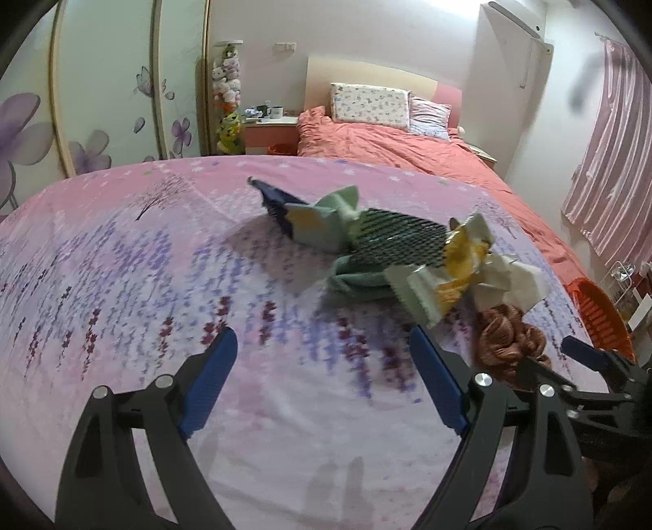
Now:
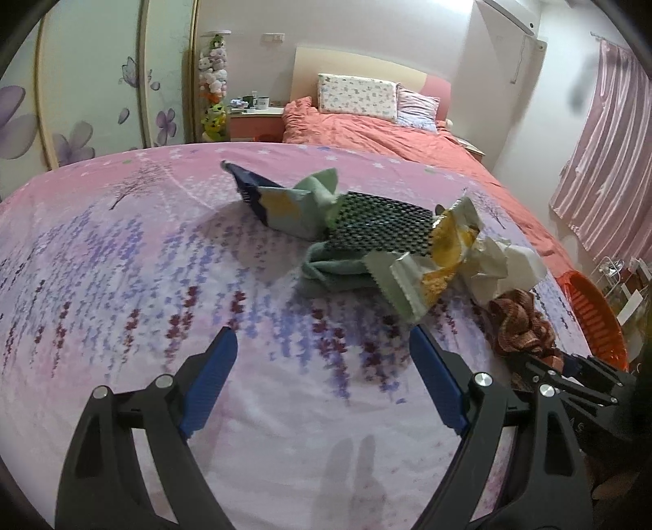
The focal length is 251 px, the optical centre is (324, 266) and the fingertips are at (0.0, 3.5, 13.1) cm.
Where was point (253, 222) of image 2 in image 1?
[279, 236]
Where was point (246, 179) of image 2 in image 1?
[272, 196]
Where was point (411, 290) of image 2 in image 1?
[427, 299]
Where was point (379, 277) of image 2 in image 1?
[398, 288]
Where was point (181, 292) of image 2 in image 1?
[214, 301]
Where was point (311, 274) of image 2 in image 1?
[337, 285]
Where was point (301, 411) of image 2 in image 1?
[328, 409]
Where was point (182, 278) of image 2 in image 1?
[214, 288]
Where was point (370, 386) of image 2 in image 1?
[390, 387]
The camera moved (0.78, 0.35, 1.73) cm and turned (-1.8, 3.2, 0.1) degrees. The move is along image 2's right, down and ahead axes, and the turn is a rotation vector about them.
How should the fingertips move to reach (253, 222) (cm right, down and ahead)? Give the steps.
In image 1: (279, 236)
Lens distortion: too large to triangulate
Estimated depth: about 23.6 cm
Right of the camera: about -7.0 cm
Down from the camera: about -4.3 cm
Offset = (right, down, depth) - fingertips = (-7.0, -4.3, 23.6) - (0.0, 3.5, 13.1) = (-7.0, -7.8, 10.5) cm
Would the fingertips close on that exact spot? no
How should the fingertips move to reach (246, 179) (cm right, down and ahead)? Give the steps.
In image 1: (272, 196)
Lens distortion: too large to triangulate
Estimated depth: about 21.1 cm
Right of the camera: about -7.1 cm
Down from the camera: about -7.9 cm
Offset = (right, down, depth) - fingertips = (-7.1, -7.9, 21.1) - (0.0, 3.5, 13.1) = (-7.1, -11.4, 8.0) cm
Would the fingertips close on that exact spot? no
